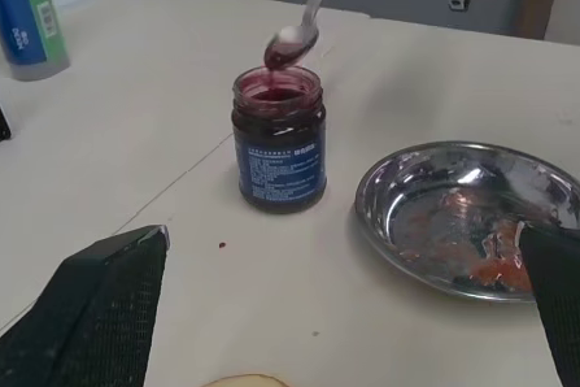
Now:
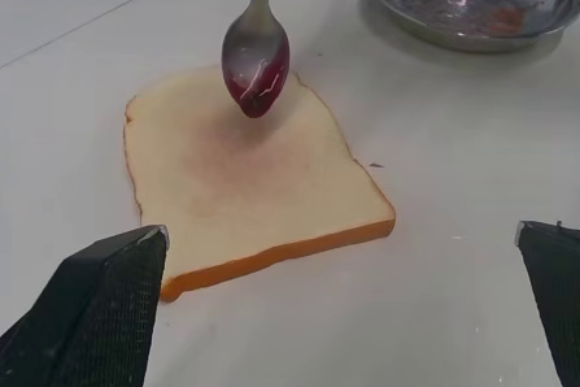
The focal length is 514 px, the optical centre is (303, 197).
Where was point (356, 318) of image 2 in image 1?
out of view
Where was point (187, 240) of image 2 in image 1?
out of view
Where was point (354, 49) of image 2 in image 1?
[359, 322]
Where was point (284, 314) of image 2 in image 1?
out of view
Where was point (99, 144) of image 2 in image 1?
out of view
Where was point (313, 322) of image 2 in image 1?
out of view
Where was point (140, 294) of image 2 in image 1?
on the gripper
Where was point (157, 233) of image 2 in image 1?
on the gripper
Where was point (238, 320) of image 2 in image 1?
out of view
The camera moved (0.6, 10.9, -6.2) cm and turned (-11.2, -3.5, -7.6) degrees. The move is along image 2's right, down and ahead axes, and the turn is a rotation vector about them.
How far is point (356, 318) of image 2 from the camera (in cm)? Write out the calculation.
Same point in image 1: out of view, so can't triangulate
Depth by eye ≈ 19.9 cm
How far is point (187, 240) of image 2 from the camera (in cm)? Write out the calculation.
Same point in image 1: out of view, so can't triangulate
Depth by eye ≈ 21.4 cm
